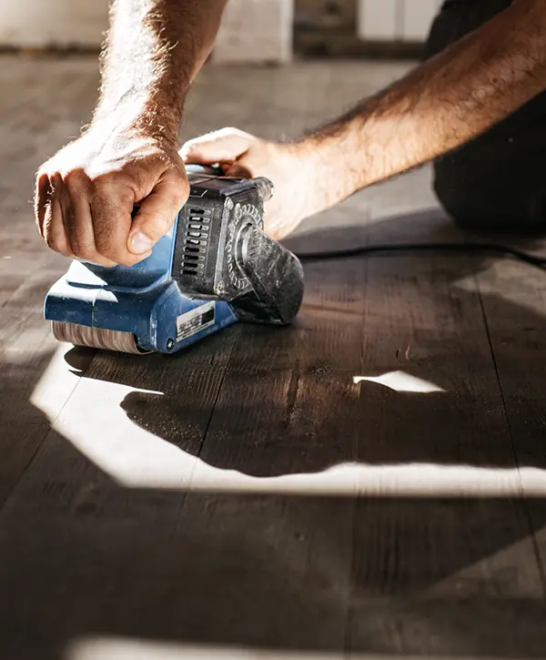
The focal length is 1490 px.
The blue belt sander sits 42 inches from the camera.
